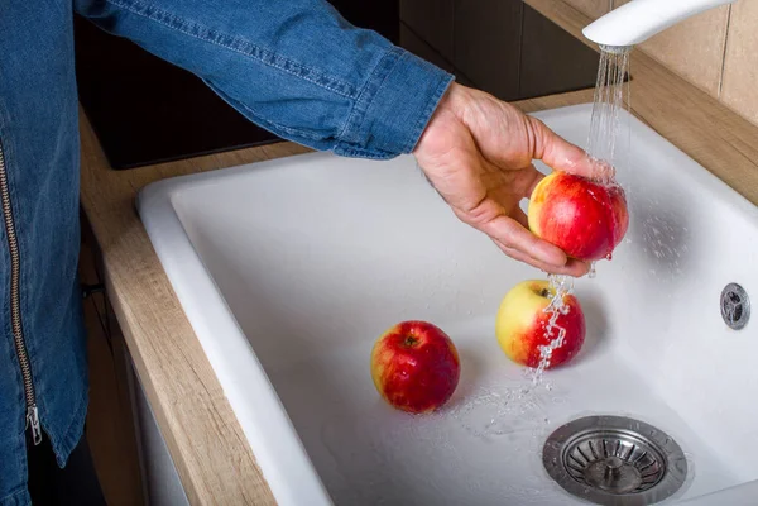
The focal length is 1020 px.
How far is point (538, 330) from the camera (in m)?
0.980
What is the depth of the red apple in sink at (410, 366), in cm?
93.9
